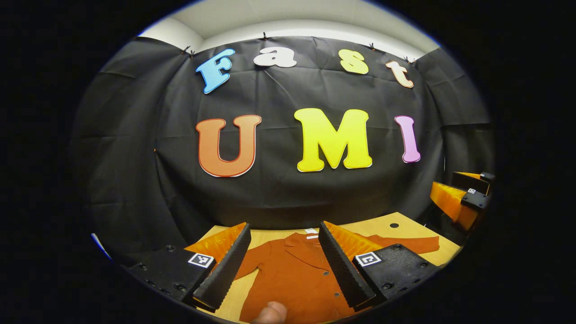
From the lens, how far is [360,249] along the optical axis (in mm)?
78

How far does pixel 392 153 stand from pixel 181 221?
1085 millimetres

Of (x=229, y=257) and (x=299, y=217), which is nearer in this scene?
(x=229, y=257)

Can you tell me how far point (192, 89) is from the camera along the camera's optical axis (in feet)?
1.772

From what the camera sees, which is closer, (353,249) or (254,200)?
(353,249)

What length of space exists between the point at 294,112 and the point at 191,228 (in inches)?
29.89

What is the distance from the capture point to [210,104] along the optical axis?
543mm

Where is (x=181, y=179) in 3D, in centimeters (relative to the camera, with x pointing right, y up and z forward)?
(-49.1, -8.2, 53.6)

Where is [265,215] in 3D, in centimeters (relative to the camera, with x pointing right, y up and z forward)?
(-8.7, -23.9, 55.6)

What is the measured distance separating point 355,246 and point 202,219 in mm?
681

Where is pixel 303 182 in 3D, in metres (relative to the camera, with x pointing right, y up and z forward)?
(0.063, -0.078, 0.548)

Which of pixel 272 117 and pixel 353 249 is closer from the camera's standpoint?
pixel 353 249

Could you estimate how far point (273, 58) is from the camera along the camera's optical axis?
0.495 meters

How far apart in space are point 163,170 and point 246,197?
463mm

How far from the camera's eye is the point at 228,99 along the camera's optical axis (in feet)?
1.786

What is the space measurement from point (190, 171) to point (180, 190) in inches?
5.02

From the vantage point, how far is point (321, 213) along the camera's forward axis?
56.4cm

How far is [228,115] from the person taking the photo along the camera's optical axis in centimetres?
54.6

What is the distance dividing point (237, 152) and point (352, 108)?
52.1 cm

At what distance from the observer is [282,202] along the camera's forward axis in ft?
1.814

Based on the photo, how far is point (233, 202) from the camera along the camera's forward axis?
0.546 meters
